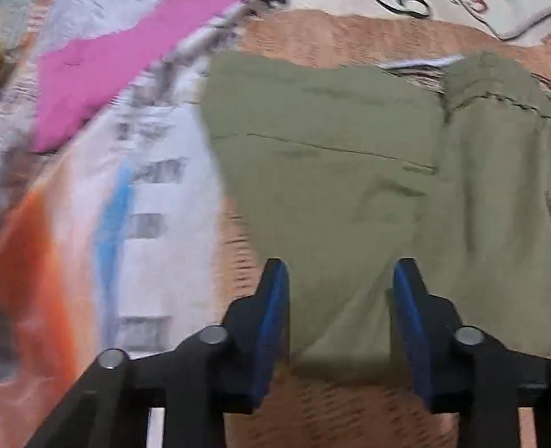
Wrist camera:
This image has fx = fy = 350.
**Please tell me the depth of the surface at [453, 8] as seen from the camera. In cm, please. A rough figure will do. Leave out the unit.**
28

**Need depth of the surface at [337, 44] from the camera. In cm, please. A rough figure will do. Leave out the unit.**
26

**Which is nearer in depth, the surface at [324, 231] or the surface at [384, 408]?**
surface at [384, 408]

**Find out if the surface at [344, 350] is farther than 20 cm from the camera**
no

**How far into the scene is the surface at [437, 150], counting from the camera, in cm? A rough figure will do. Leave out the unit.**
17

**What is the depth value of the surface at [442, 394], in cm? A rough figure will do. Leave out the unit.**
6

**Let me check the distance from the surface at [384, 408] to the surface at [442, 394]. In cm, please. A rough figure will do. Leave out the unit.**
7

